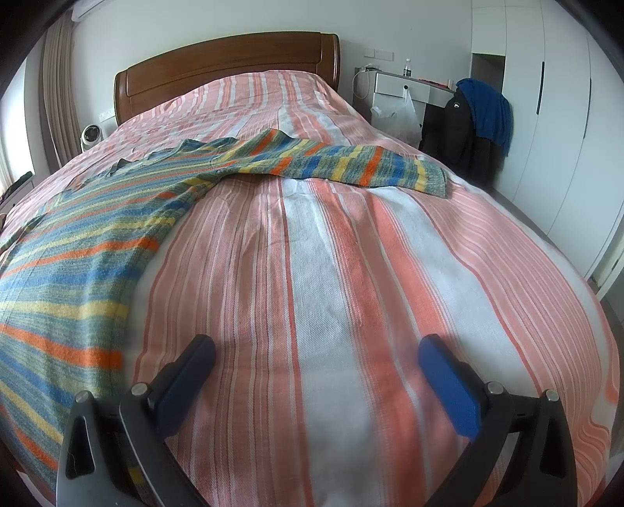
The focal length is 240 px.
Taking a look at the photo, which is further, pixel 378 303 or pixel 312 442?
pixel 378 303

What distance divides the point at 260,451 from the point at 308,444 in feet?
0.057

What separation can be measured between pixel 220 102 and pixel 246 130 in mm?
993

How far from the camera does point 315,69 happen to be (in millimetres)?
1295

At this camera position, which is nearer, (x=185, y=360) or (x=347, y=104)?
(x=185, y=360)

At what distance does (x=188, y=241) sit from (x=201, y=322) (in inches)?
2.72

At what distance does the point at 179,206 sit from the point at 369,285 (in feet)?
0.550

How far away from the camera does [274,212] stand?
0.175 meters

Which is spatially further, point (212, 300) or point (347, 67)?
point (347, 67)

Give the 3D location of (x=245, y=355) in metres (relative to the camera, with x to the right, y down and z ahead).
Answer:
(-0.029, 0.037, 0.092)

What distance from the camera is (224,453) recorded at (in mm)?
62

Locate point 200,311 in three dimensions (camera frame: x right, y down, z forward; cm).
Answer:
(-5.5, 2.1, 10.5)

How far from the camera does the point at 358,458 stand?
64 millimetres

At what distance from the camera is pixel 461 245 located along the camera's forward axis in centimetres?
14.1

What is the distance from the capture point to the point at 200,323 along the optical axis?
0.330 ft

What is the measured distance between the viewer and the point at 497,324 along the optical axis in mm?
96

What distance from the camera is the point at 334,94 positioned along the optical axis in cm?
114.7
